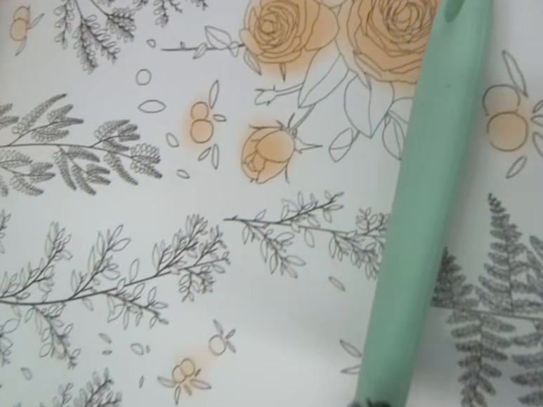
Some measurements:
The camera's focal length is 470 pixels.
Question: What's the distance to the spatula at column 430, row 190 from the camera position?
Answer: 110 millimetres

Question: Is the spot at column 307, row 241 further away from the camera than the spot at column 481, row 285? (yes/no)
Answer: yes

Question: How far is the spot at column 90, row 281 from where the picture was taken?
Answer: 180 millimetres

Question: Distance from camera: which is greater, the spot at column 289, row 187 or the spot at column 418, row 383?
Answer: the spot at column 289, row 187

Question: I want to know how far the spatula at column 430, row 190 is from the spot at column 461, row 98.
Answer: 23 millimetres

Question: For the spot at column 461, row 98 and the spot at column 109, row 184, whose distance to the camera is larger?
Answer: the spot at column 109, row 184

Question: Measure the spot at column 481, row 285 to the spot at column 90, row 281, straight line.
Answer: 131 millimetres

